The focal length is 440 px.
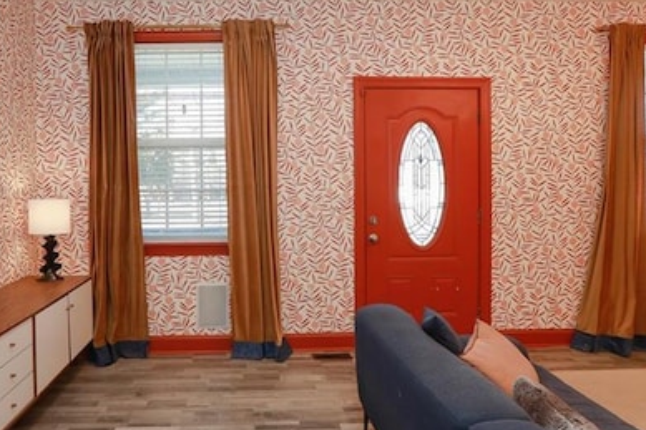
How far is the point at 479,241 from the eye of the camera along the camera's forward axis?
3.97 meters

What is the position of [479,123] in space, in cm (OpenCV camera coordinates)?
(125, -77, 390)

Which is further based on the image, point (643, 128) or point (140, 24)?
point (643, 128)

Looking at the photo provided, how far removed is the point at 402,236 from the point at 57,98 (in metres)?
3.04

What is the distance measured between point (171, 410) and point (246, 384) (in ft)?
1.89

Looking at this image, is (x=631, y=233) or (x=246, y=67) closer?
(x=246, y=67)

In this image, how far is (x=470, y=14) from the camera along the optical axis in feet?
12.5

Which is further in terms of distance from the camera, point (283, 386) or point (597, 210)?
point (597, 210)

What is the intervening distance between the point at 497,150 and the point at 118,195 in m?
3.11

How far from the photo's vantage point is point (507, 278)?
4038mm

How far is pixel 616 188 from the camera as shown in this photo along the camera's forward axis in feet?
13.0

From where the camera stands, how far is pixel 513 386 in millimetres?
1611

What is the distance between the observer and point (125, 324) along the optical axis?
3.31 m

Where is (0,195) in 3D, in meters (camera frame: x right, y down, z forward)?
(-2.20, -0.13, 2.68)

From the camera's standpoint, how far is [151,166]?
3420mm

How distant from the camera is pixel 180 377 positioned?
307 centimetres

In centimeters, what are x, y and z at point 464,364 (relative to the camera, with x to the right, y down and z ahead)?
(47, 52, 167)

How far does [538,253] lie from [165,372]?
3180 mm

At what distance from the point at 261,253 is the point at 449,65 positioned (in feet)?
7.17

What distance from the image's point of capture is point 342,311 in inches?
148

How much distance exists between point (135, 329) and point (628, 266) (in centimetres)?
396
